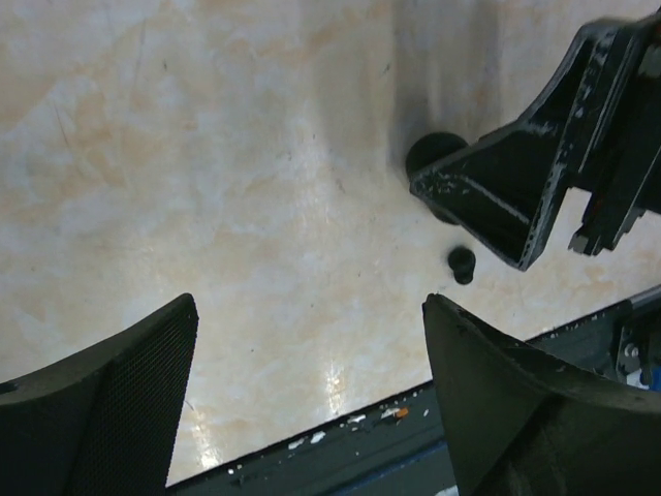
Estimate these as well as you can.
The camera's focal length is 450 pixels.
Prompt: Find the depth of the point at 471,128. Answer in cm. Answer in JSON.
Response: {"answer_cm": 29.5}

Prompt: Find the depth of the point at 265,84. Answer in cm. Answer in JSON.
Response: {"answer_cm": 22.9}

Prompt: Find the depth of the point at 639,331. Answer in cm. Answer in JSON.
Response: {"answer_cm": 44.7}

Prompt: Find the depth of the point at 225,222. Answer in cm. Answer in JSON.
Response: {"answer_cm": 24.2}

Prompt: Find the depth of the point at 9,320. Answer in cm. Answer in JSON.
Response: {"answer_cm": 21.0}

